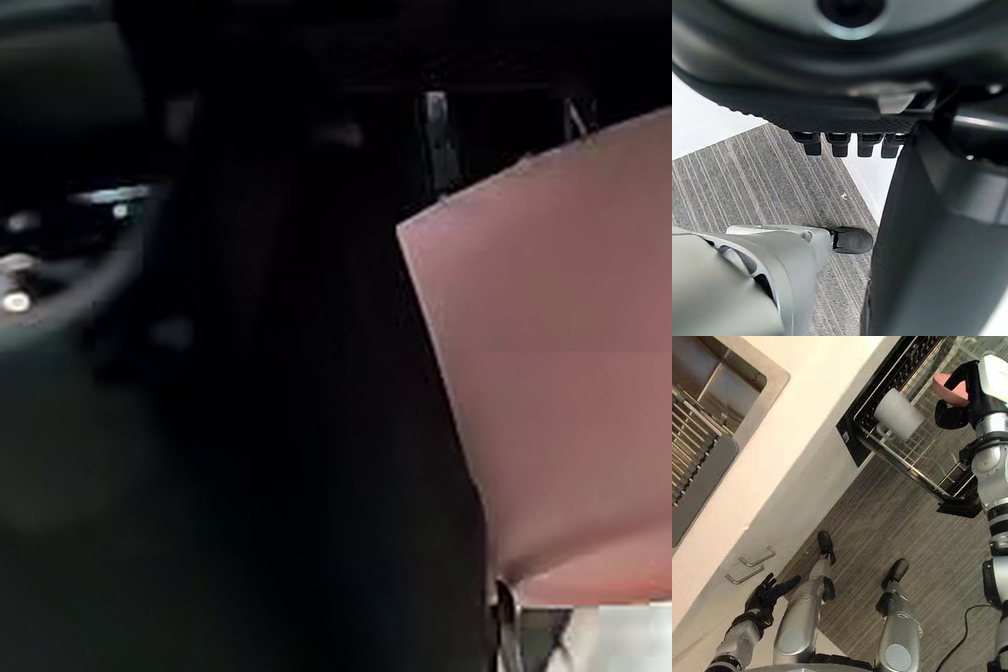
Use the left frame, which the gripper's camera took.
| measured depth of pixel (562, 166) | 0.082 m |
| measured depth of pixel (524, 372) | 0.082 m |
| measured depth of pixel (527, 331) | 0.081 m |
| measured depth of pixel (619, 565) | 0.095 m |
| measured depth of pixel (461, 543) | 0.073 m |
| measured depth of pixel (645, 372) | 0.078 m |
